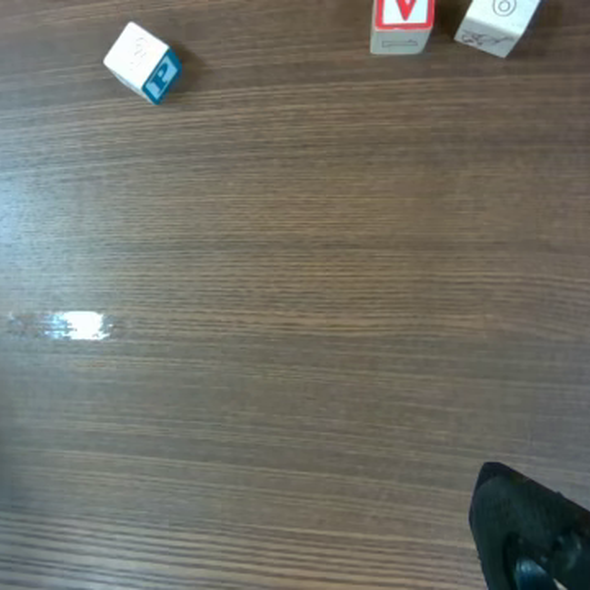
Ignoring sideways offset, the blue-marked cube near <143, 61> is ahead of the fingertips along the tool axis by 0.271 m.
